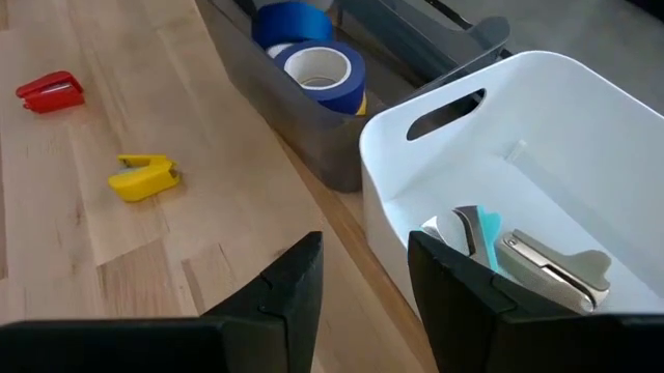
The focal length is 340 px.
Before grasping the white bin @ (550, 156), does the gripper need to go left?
nope
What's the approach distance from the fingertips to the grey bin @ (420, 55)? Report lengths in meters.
About 0.209 meters.
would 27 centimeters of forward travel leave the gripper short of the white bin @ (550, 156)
nope
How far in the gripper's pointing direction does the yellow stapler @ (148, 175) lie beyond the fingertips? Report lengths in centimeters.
Estimated 10.8 centimeters.
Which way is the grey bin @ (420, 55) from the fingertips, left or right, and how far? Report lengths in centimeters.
5.7 centimeters right, more or less.
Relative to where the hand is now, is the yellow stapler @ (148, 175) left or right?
Pretty sure it's left.
